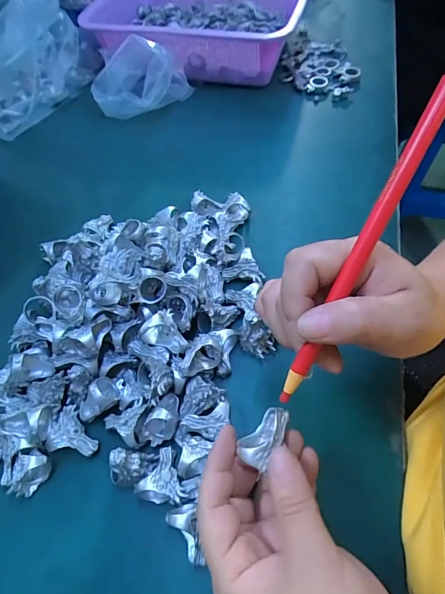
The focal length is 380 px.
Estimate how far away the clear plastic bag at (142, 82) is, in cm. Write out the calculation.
Edge pixels: (99, 107), (172, 56)
Actual size: about 11.5 cm
Apparent size = sqrt((172 - 99)^2 + (107 - 56)^2) = 89 px
Distance = focal length * actual size / apparent size = 380 * 11.5 / 89 = 49.1 cm
